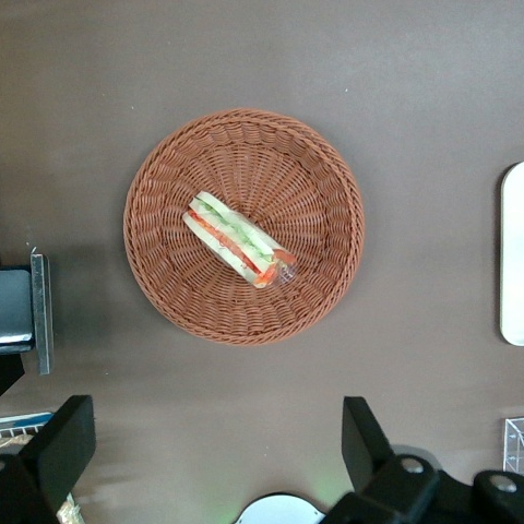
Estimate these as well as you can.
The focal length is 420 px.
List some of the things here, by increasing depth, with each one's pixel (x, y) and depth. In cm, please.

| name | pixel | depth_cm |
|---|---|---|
| wrapped sandwich | [242, 245] | 46.6 |
| round wicker basket | [272, 168] | 53.6 |

